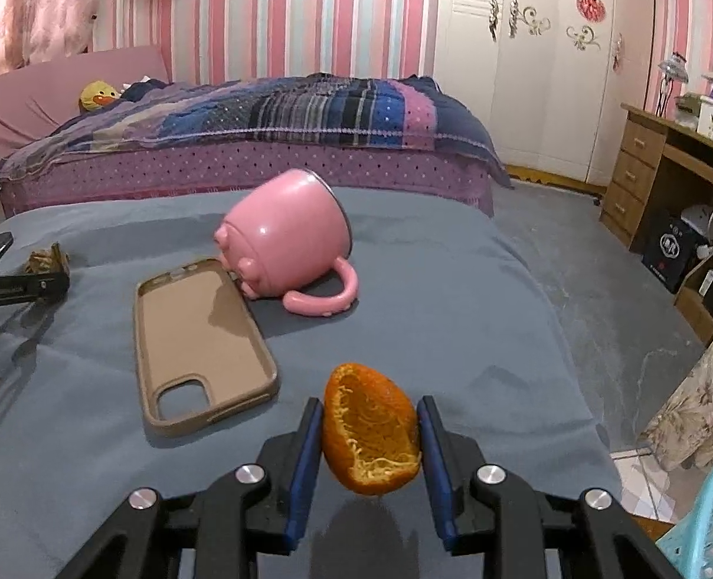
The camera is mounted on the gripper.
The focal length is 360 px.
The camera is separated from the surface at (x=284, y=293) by 23 cm.
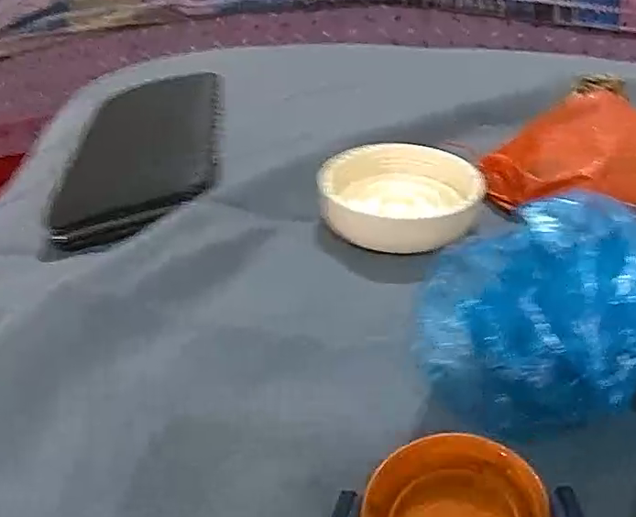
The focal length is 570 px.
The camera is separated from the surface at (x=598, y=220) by 12 cm.
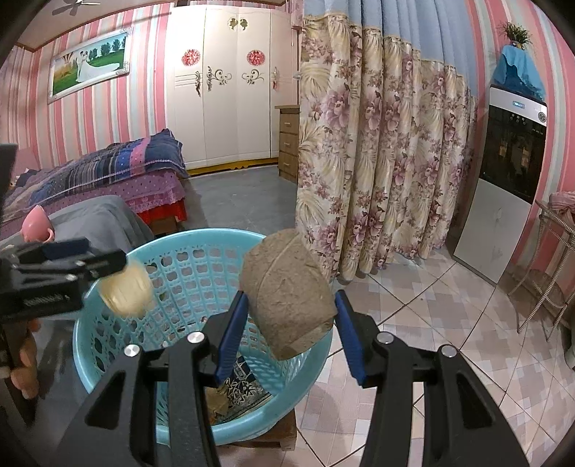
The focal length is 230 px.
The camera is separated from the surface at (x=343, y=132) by 53 cm.
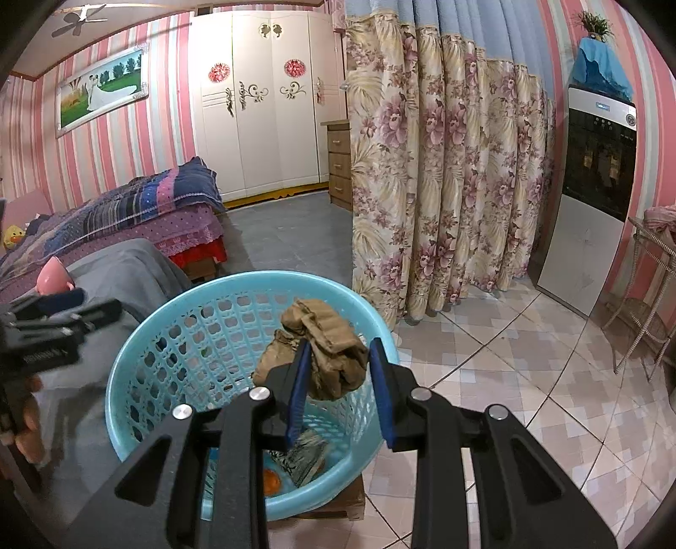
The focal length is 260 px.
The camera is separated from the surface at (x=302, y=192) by 263 cm.
